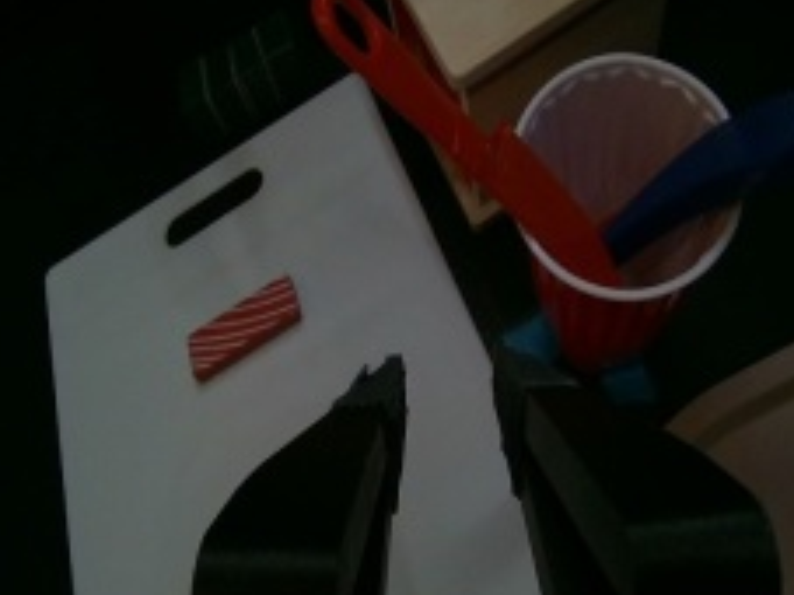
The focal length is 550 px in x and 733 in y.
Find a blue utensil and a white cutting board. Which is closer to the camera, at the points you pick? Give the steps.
Blue utensil: at (722, 162), depth: about 20.9 cm
White cutting board: at (180, 512), depth: about 34.2 cm
Comparison: 20.9 < 34.2
Answer: blue utensil
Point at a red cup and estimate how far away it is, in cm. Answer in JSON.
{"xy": [617, 180], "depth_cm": 30.8}
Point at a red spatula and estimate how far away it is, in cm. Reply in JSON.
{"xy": [410, 82], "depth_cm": 20.2}
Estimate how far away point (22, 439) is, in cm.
38.8
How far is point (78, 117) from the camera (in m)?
0.509
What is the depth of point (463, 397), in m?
0.334
